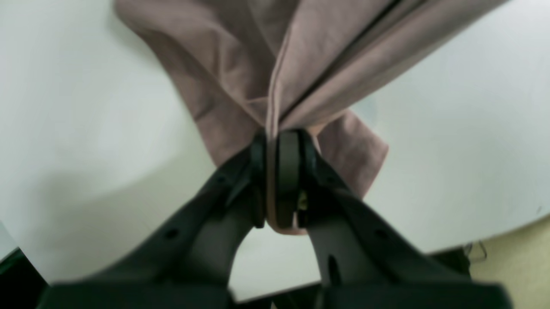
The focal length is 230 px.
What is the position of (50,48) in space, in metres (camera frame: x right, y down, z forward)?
(-0.173, -0.082, 0.172)

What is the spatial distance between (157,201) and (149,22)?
141 millimetres

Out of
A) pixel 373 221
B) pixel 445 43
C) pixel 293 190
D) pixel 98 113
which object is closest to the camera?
pixel 373 221

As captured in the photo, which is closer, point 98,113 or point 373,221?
point 373,221

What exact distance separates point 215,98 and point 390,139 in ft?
0.392

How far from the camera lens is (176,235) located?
0.062 metres

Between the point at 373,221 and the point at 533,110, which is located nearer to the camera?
the point at 373,221

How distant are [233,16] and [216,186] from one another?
110mm

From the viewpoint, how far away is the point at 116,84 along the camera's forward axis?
17.3cm

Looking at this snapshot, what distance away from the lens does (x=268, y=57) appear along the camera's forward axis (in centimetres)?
14.2

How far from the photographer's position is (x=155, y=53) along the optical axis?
15.8cm

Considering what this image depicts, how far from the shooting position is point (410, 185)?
16.2cm

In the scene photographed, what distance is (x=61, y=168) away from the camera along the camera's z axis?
0.213m

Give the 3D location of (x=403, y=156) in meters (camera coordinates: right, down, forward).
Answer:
(0.083, -0.001, 0.156)

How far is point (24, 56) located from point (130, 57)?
0.097 m

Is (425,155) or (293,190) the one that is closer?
(293,190)

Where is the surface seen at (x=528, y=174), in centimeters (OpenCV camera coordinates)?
(15.8, 1.1, 14.6)

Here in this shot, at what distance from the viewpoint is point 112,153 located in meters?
0.196

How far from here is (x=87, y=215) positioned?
229 millimetres

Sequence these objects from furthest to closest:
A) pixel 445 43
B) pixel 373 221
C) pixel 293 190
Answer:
1. pixel 445 43
2. pixel 293 190
3. pixel 373 221

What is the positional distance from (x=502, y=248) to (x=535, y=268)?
0.606ft

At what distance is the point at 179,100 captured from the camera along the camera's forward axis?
16.7 cm

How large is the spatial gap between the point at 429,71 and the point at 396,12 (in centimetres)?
4.0
